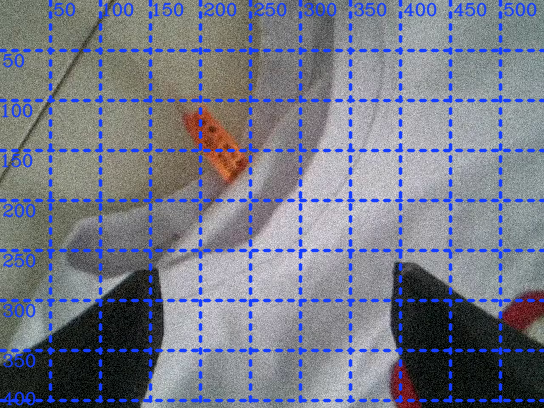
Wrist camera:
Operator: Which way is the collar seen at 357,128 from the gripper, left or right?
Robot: right
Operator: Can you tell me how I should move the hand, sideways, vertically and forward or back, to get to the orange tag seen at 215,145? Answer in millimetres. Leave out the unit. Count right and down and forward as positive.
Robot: (-25, -25, 74)
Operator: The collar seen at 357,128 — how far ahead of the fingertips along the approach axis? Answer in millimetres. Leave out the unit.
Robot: 84
